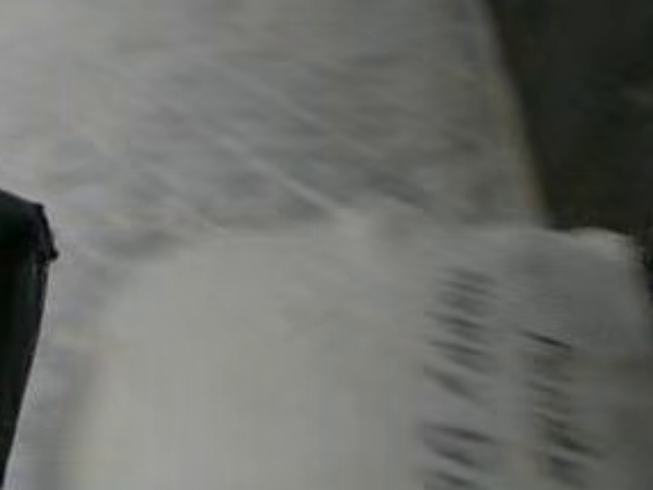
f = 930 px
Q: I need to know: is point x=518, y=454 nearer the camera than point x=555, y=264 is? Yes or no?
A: yes
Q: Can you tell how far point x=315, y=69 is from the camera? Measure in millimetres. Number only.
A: 984
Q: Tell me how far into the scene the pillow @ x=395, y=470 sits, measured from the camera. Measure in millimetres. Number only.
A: 356
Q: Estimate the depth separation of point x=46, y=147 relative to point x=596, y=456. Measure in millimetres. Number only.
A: 469
